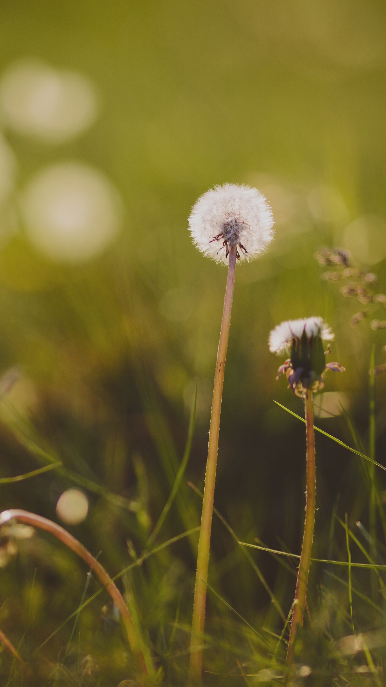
> How far does the camera sit from the green grass blade at (117, 577)?
29.9 centimeters
> How far are the green grass blade at (117, 577) and the wilted dandelion flower at (304, 386) from each other?
13.5 centimeters
> Find the distance between the dandelion seed at (231, 222) and the camera.
28.5 centimeters
> which one is more distant the spot at (68, 507) or the wilted dandelion flower at (304, 386)
the spot at (68, 507)
